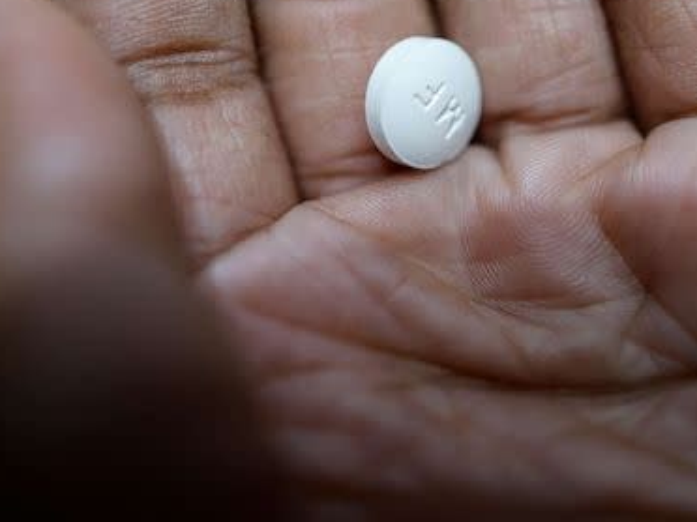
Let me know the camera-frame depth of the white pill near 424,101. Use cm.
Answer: 11.8 cm from the camera.
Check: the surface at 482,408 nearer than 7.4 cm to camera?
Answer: no
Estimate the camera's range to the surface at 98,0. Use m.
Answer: Looks like 0.114 m.
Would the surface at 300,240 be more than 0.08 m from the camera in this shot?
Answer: yes
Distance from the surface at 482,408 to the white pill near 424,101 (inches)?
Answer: The distance is about 1.1 in.
